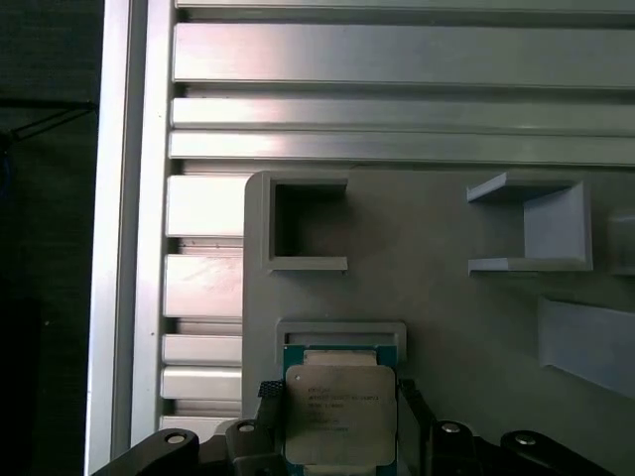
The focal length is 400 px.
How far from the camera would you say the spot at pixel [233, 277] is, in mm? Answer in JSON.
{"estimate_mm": 196}

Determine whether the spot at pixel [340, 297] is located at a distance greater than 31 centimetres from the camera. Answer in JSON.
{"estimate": false}

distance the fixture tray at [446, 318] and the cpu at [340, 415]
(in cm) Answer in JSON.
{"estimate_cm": 7.1}

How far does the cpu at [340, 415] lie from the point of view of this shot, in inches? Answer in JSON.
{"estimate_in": 5.9}

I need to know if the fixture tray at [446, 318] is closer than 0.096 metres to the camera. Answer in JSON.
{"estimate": false}

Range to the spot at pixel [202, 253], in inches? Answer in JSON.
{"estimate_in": 7.9}

